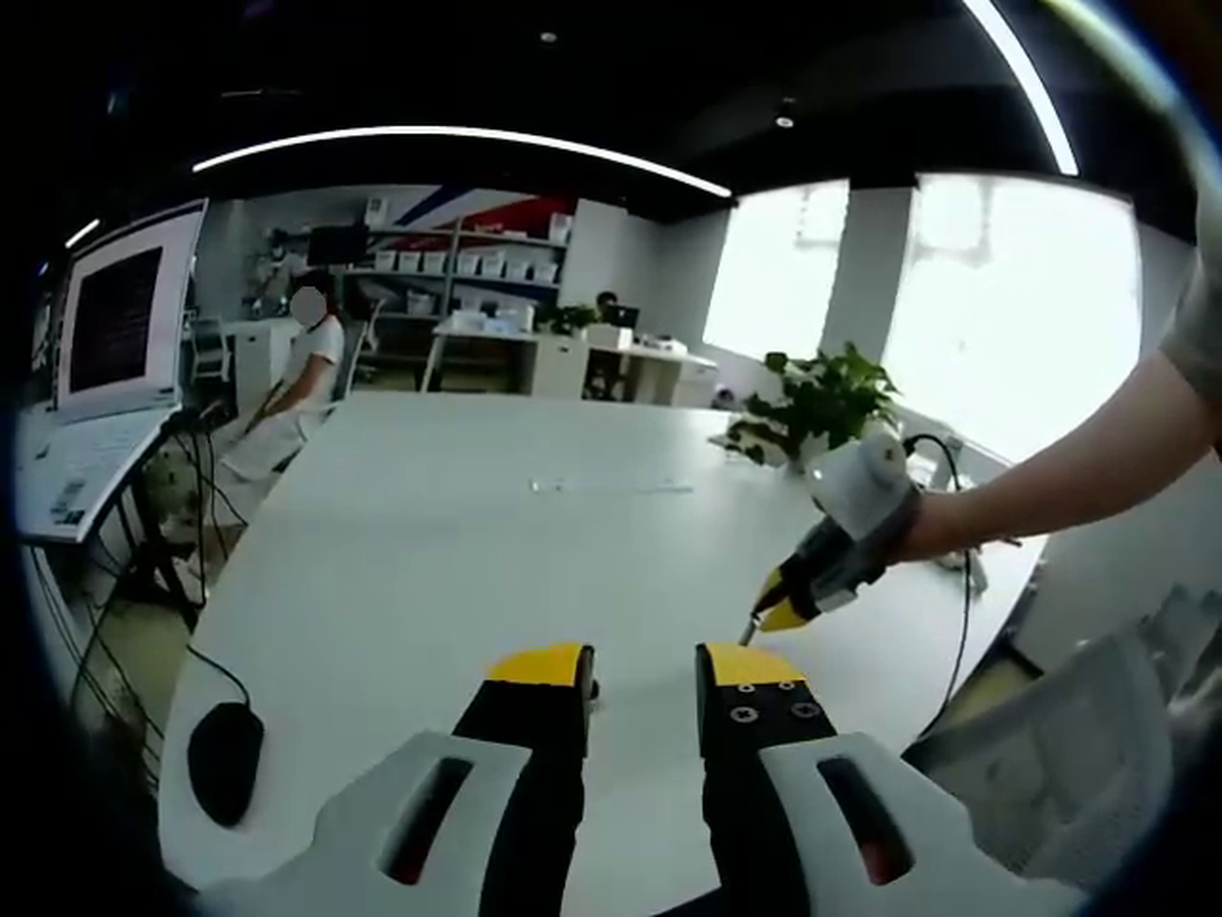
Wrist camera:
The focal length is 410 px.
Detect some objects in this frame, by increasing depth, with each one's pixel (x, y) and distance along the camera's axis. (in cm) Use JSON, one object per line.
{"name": "white desk", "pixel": [415, 545], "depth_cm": 44.0}
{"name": "green potted plant", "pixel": [825, 402], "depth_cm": 92.1}
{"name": "computer monitor", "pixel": [342, 245], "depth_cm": 259.9}
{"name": "green potted plant", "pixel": [550, 318], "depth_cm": 328.1}
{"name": "white desk", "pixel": [659, 377], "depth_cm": 336.9}
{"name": "white storage bin", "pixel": [491, 264], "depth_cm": 440.0}
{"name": "white storage bin", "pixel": [518, 268], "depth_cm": 453.7}
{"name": "white storage bin", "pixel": [560, 226], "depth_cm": 457.2}

